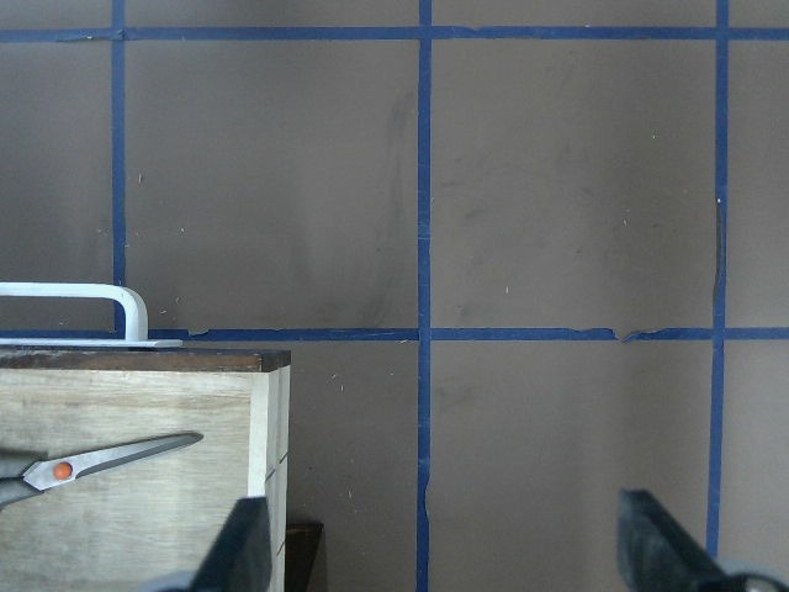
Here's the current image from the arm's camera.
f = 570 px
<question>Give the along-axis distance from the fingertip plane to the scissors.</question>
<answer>around 169 mm</answer>
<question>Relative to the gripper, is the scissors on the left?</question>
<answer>yes</answer>
